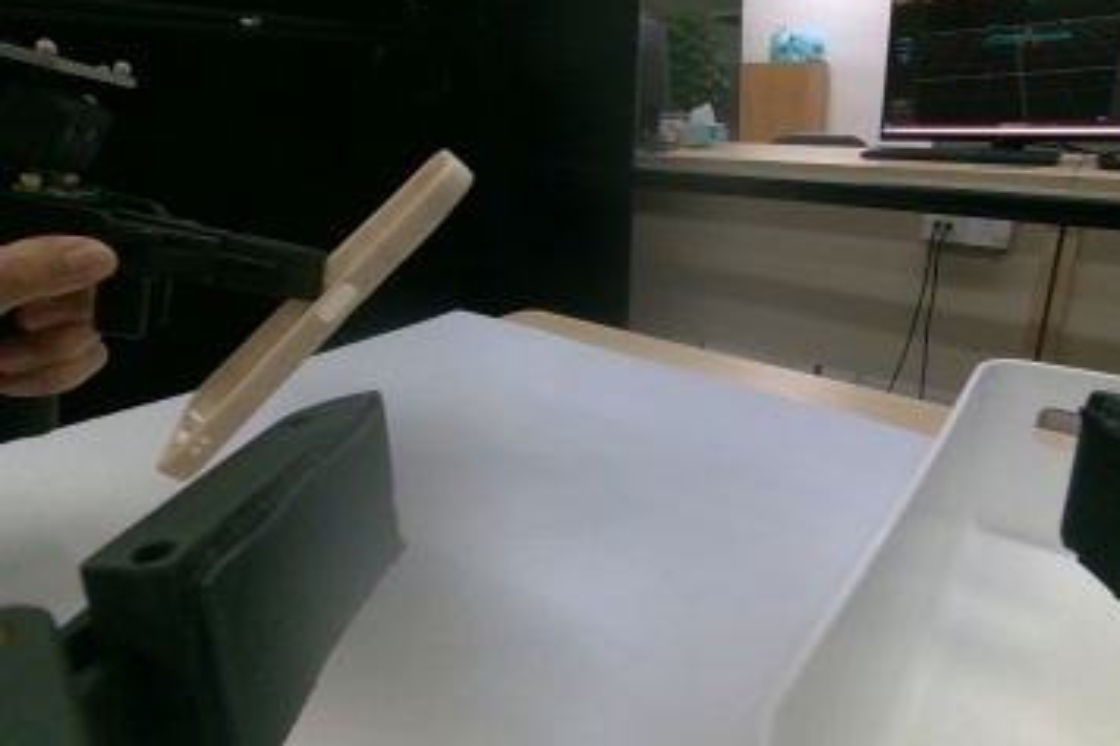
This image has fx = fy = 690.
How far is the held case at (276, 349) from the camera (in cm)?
26.4
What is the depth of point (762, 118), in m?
4.69
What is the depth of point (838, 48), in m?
4.30
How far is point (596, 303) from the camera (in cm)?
162.2
